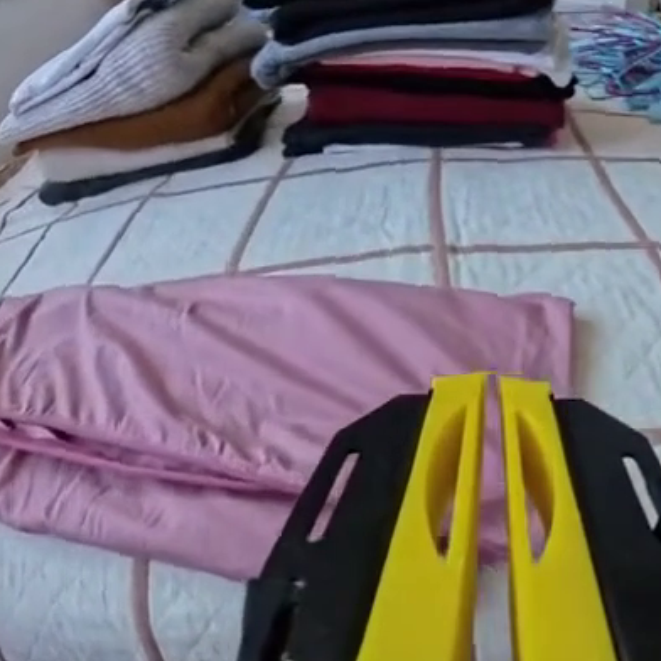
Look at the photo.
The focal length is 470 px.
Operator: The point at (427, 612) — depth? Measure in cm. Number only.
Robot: 6.2
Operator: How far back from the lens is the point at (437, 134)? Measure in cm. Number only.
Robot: 55.8
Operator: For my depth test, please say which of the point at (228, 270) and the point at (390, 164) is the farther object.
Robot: point at (390, 164)
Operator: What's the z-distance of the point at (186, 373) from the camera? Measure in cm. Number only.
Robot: 33.6
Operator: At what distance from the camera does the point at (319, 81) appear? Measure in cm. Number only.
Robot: 56.7
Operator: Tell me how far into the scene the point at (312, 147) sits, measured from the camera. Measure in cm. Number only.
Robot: 61.8
